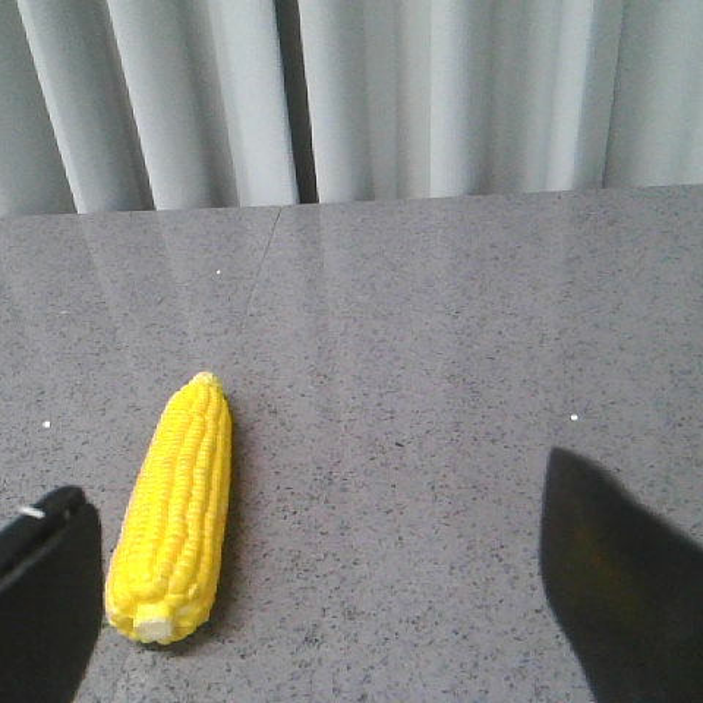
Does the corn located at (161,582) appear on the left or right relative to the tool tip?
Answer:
Left.
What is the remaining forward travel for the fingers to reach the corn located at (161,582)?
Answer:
0.155 m.
